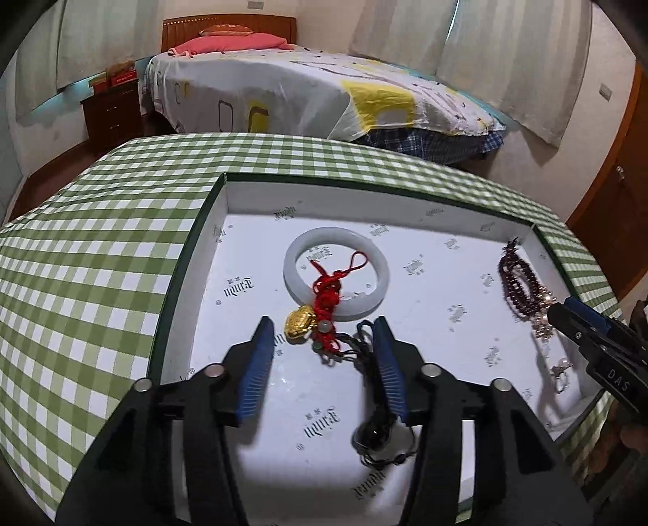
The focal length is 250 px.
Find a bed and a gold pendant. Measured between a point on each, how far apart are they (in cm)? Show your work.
Bed: pixel (307, 93), depth ≈ 37.0 cm
Gold pendant: pixel (301, 321), depth ≈ 12.9 cm
Offset across the image ≈ 32.9 cm
Depth offset = 37.0 − 12.9 = 24.1 cm
Straight-line distance = √(offset across the image² + depth offset²) = √(32.9² + 24.1²) = 40.8 cm
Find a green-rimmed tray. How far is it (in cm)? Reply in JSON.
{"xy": [190, 259], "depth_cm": 12.0}
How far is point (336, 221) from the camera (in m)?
0.197
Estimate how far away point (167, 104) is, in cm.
95.8
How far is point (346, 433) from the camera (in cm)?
10.1
